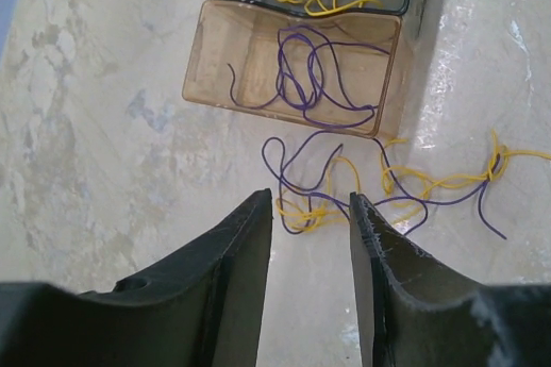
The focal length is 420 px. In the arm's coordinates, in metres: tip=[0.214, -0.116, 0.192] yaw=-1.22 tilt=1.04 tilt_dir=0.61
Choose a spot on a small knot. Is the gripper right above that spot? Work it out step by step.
Small knot: at (494, 171)
Spot straight below the gripper: (415, 198)
Gap right in the picture ≈ 0.056 m
Gap up in the picture ≈ 0.020 m
Picture right, in the arm's axes = (cos(yaw), sin(yaw)) = (cos(-1.22), sin(-1.22)) = (0.344, -0.939)
Picture up, in the arm's axes = (-sin(yaw), cos(yaw)) = (0.939, 0.344)
Move = gap right × picture right + gap up × picture up = 0.056 × (0.344, -0.939) + 0.020 × (0.939, 0.344) = (0.038, -0.046) m
New position = tip + move = (0.214, -0.116) + (0.038, -0.046) = (0.252, -0.162) m
Length of the move = √(0.038² + (-0.046)²) = 0.060 m
Lined up (within 0.02 m)? 0.060 ≥ 0.02, so no
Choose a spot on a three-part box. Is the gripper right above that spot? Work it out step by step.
Three-part box: at (294, 112)
Spot straight below the gripper: (415, 198)
Gap right in the picture ≈ -0.101 m
Gap up in the picture ≈ 0.074 m
Picture right, in the arm's axes = (cos(yaw), sin(yaw)) = (cos(-1.22), sin(-1.22)) = (0.344, -0.939)
Picture up, in the arm's axes = (-sin(yaw), cos(yaw)) = (0.939, 0.344)
Move = gap right × picture right + gap up × picture up = -0.101 × (0.344, -0.939) + 0.074 × (0.939, 0.344) = (0.035, 0.120) m
New position = tip + move = (0.214, -0.116) + (0.035, 0.120) = (0.249, 0.004) m
Length of the move = √(0.035² + 0.120²) = 0.125 m
Lined up (within 0.02 m)? 0.125 ≥ 0.02, so no
